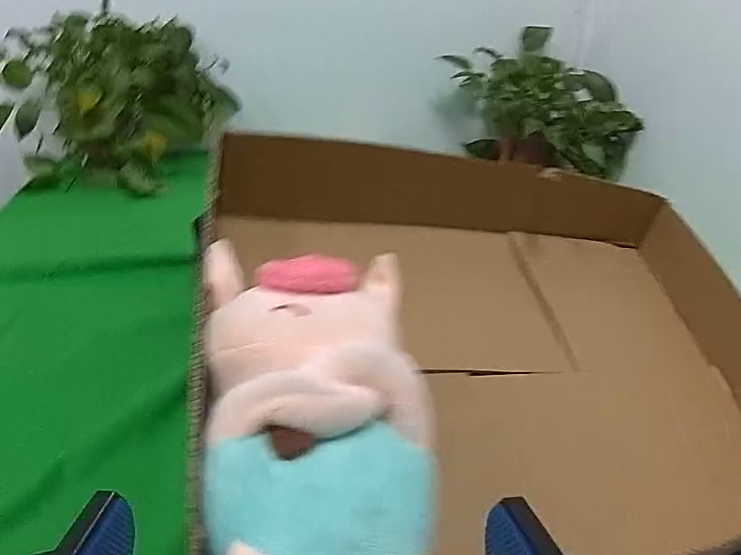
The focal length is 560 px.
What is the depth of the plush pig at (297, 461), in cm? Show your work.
True span ~ 9.3 cm
Edge pixels: (202, 466), (434, 454)
Apparent span = sqrt((434 - 202)**2 + (466 - 454)**2) = 232 px
Distance from the camera = focal length * true span / apparent span = 560 * 9.3 / 232 = 22.4 cm
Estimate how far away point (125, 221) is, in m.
0.72
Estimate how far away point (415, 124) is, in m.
1.26
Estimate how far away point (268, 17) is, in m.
1.09
